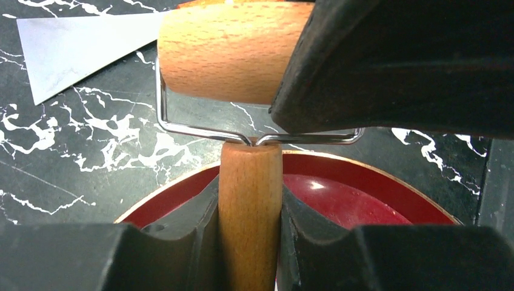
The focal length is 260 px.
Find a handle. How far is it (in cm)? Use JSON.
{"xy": [250, 168], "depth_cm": 8.2}
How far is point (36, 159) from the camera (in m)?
0.178
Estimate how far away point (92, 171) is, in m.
0.181
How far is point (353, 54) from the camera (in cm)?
4.6
